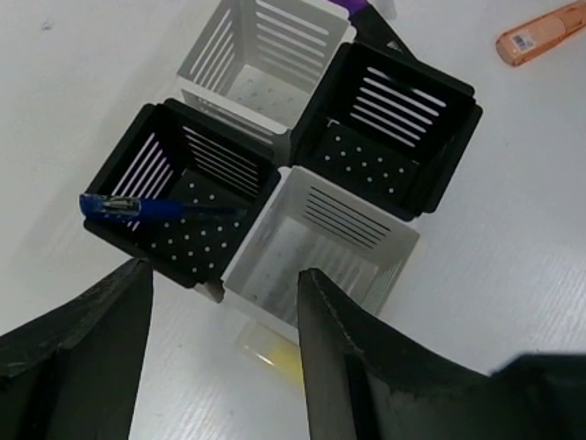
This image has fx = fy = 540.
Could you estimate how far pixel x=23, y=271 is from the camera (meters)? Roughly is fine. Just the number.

0.37

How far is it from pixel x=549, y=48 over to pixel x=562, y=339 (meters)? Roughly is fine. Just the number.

0.22

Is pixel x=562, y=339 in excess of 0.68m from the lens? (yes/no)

No

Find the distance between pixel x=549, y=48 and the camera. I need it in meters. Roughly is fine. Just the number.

0.43

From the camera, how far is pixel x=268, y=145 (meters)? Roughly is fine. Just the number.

0.30

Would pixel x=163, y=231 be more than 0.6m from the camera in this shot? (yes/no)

No

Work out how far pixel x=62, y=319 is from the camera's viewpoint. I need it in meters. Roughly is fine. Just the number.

0.10

